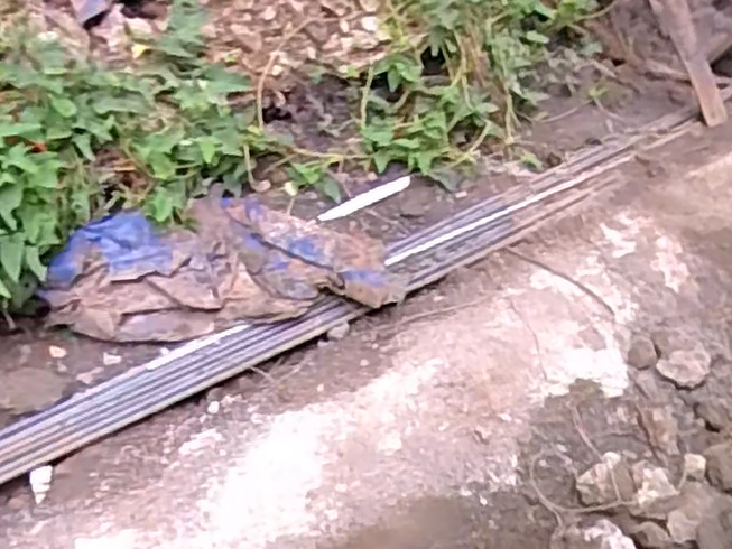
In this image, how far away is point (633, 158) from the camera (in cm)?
187.5

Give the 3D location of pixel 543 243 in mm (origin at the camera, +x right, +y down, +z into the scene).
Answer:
(367, -64, 1681)

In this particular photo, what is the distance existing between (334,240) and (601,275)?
530 millimetres

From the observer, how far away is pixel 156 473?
1.316 metres

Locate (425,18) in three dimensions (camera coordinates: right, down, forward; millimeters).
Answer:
(135, -583, 1832)

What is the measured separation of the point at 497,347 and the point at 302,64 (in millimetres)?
780

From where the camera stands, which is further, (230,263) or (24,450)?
(230,263)

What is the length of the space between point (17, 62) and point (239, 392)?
2.447 ft

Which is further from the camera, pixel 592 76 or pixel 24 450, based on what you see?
pixel 592 76

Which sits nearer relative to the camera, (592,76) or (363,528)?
(363,528)

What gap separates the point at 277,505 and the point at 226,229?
619 mm

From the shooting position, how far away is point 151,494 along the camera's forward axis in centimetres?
127.7

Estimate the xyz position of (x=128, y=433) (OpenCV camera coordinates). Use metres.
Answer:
(-0.420, 0.280, 1.404)

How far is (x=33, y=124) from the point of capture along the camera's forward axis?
136.9 centimetres

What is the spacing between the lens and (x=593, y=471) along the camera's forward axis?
1302 mm

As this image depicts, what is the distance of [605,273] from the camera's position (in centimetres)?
159.4

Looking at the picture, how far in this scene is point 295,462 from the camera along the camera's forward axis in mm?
1302

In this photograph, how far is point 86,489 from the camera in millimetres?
1319

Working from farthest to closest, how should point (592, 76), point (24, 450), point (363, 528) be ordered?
point (592, 76)
point (24, 450)
point (363, 528)

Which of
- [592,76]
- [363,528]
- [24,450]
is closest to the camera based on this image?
[363,528]

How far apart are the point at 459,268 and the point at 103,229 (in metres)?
0.711

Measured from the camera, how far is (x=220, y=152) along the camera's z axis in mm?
1612

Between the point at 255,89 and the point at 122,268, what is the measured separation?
48.5cm
